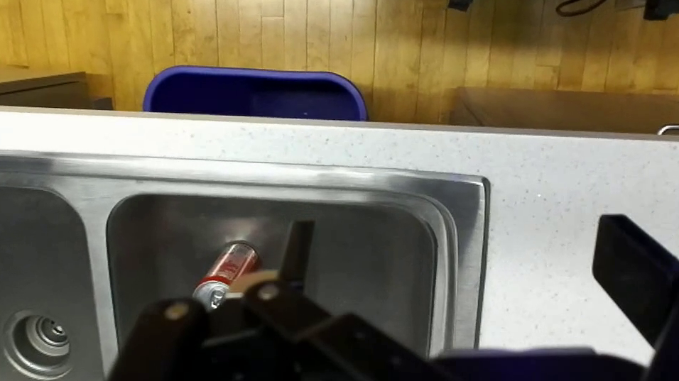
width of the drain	3.4 in
